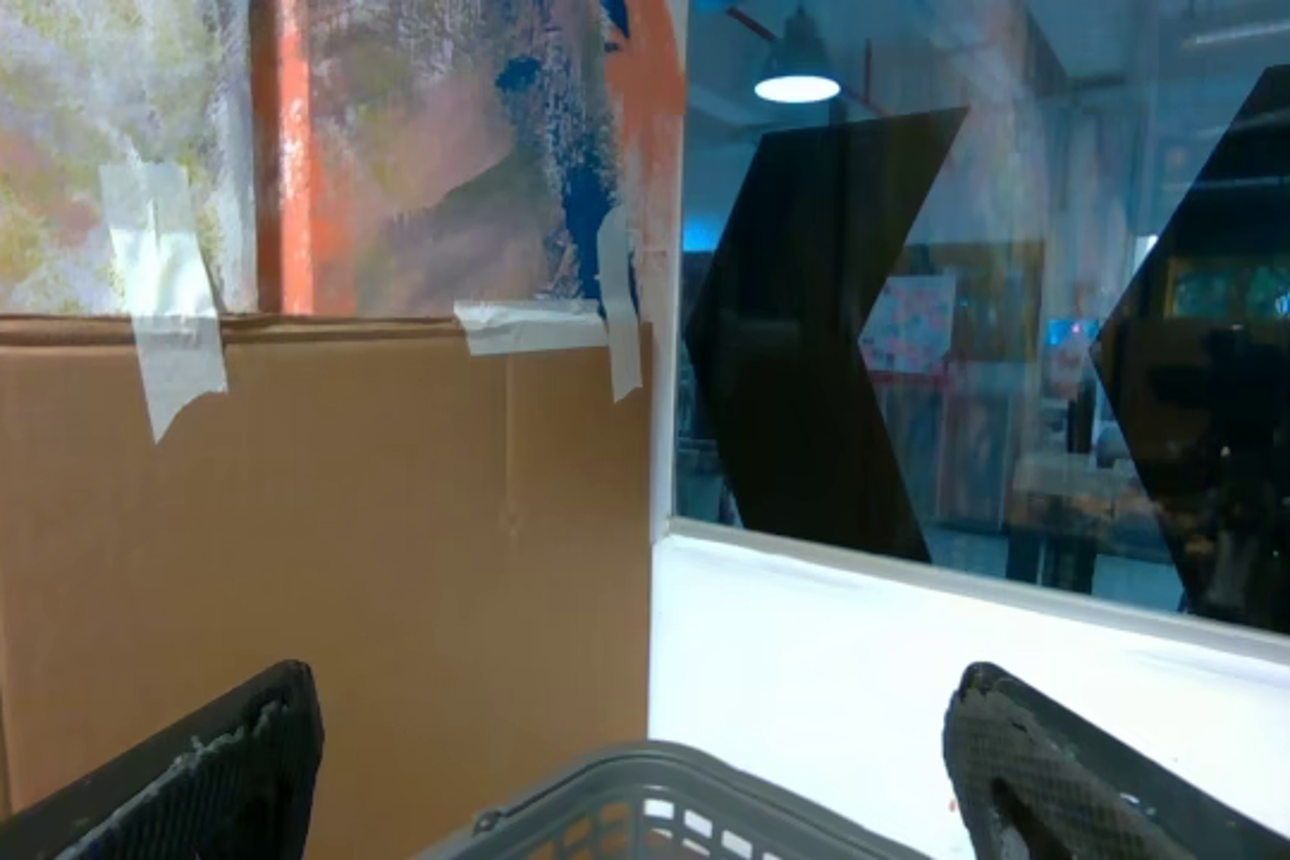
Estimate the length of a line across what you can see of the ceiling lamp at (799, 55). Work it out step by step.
Physical size ~ 6.1 cm
Opposite edges: (765, 69), (823, 47)
Size in the image = sqrt((823 - 765)**2 + (69 - 47)**2) = 62 px
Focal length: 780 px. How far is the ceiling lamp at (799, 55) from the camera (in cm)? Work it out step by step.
Depth = focal length * physical size / size in the image = 780 * 6.1 / 62 = 76.7 cm
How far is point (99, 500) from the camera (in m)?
0.447
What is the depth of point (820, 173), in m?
0.783
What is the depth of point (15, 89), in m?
0.406
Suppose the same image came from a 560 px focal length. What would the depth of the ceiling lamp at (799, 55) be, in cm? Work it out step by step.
Depth = focal length * physical size / size in the image = 560 * 6.1 / 62 = 55.1 cm
